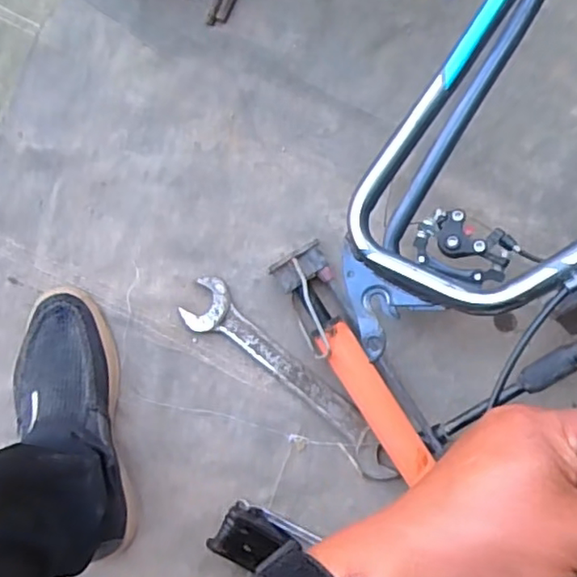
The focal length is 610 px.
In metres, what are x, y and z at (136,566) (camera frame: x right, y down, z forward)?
(-0.157, 0.287, 0.628)

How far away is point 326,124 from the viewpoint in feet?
2.00

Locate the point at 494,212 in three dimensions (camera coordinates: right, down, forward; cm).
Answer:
(20.2, -7.5, 59.4)

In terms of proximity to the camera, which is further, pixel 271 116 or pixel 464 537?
pixel 271 116

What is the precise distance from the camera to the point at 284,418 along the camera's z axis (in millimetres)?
616

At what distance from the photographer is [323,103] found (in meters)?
0.61

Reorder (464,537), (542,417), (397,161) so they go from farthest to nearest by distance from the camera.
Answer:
(397,161) → (542,417) → (464,537)

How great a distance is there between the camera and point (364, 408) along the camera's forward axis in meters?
0.58

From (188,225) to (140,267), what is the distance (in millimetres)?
67

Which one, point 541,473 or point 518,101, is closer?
point 541,473

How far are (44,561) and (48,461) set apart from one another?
0.07 meters

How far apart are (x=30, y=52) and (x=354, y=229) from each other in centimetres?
41.9

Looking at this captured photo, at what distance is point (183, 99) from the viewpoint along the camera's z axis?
0.62m

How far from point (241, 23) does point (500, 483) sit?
0.52 metres

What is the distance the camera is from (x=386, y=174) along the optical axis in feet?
1.40

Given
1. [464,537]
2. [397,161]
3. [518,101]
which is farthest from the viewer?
[518,101]

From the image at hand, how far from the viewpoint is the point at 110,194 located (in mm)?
629

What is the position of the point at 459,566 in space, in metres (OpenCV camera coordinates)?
(0.067, 0.108, 0.236)

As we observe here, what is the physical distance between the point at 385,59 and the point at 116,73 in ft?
0.90

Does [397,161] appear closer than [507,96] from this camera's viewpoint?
Yes

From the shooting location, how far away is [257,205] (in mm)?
618

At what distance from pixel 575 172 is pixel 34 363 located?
56.1cm

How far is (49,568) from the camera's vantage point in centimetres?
46.7
